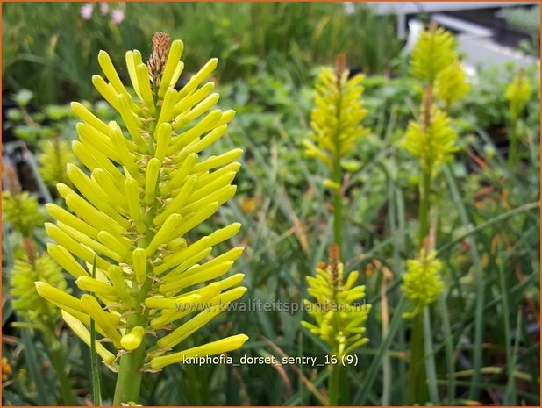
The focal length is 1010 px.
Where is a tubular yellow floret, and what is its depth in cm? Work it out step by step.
Pixel: (201, 351)
Edge pixels: (151, 364), (247, 339)
Span in the image = √((247 - 151)² + (364 - 339)²) = 99 px
True span ≈ 3.4 cm
Distance from the camera = focal length × true span / span in the image = 1010 × 3.4 / 99 = 34.7 cm
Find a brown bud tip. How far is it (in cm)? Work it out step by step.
Pixel: (159, 55)
Edge pixels: (154, 82), (162, 32)
Span in the image = √((162 - 154)² + (82 - 32)²) = 51 px
True span ≈ 1.6 cm
Distance from the camera = focal length × true span / span in the image = 1010 × 1.6 / 51 = 31.7 cm
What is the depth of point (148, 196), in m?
0.328
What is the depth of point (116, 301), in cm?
33.8
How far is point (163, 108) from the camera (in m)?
0.321
